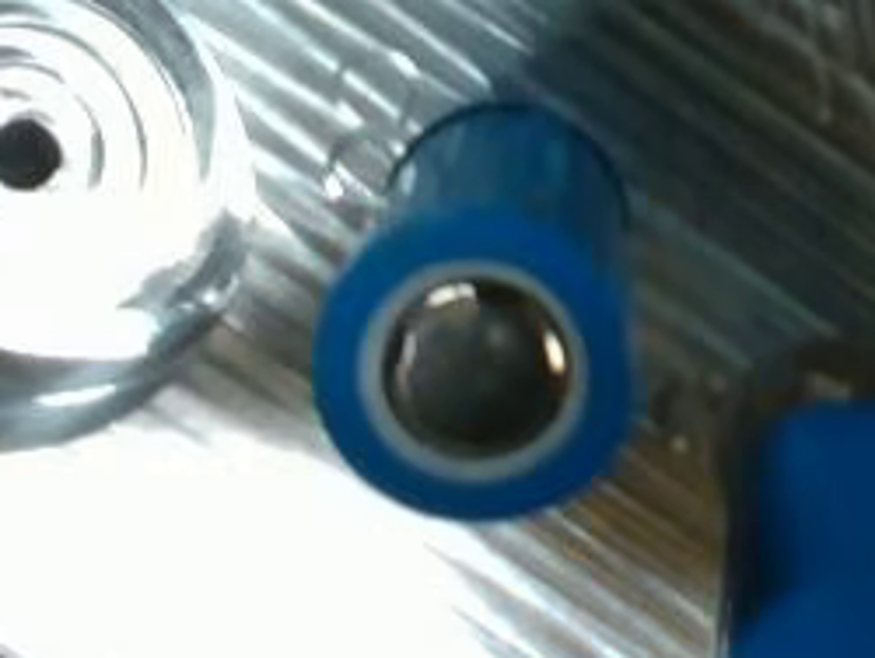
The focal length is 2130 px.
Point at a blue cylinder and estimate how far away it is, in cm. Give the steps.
Location: (474, 355)
Endpoints: (327, 311), (624, 311)
Span in pixels = 624 - 327 = 297 px
Physical span ≈ 1.6 cm
Depth = focal length × physical span / span in pixels = 2130 × 1.6 / 297 = 11.5 cm
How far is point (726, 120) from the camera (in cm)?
16.4
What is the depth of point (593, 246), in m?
0.126
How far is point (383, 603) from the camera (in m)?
0.170
